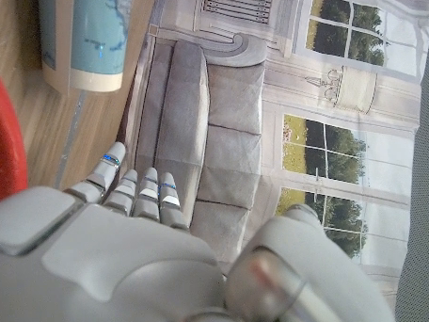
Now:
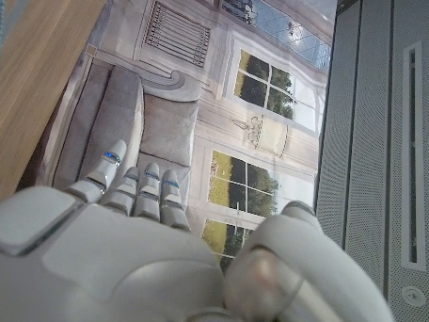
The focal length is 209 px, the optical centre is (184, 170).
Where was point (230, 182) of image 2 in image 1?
[306, 147]
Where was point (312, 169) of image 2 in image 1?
[412, 124]
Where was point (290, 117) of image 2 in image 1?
[380, 63]
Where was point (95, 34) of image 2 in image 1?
[155, 12]
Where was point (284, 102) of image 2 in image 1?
[372, 45]
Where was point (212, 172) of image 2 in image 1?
[284, 138]
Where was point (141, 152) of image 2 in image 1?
[210, 124]
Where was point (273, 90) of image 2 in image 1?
[356, 34]
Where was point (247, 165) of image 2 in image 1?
[326, 126]
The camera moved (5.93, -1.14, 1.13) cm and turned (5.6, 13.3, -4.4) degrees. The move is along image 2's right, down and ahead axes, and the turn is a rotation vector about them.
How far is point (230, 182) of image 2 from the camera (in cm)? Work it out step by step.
In image 1: (306, 147)
Lens distortion: small
Corrected for the turn = (306, 147) rotated by (-5.6, -13.3, 4.4) degrees = (248, 176)
Parallax in x = 248 − 230 = 18 px
Pixels from centre = 248 − 184 = 64 px
Depth = (focal length × move right − pixels from centre × move ahead) ÷ parallax = (209 × 5.93 − 64 × 1.13) ÷ 18 = (1239.37 − 72.32) ÷ 18 = 1167.05 ÷ 18 = 64.8 cm
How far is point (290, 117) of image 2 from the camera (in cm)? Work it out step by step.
In image 1: (380, 63)
Lens distortion: small, but non-square pixels can throw off triangulation
Depth ≈ 77.8 cm
